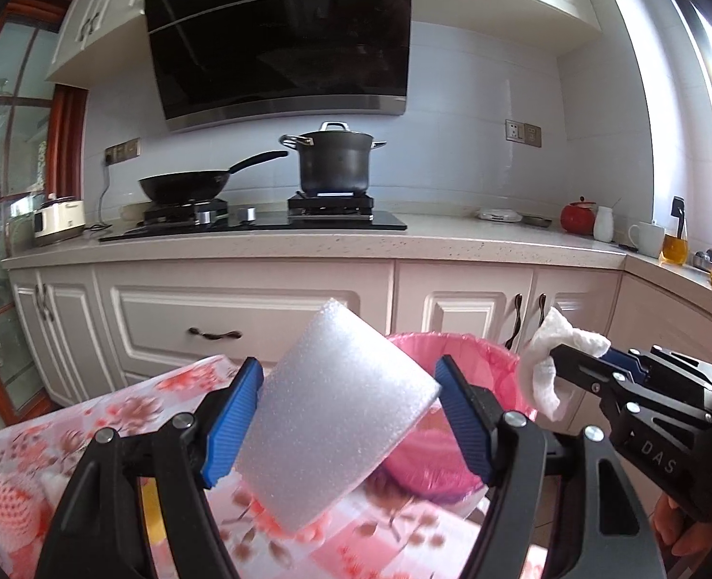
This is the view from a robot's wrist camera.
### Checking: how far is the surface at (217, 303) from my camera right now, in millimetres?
~564 mm

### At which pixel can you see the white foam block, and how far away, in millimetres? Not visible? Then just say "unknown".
(337, 413), 97 mm

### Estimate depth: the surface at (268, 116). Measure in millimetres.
~922 mm

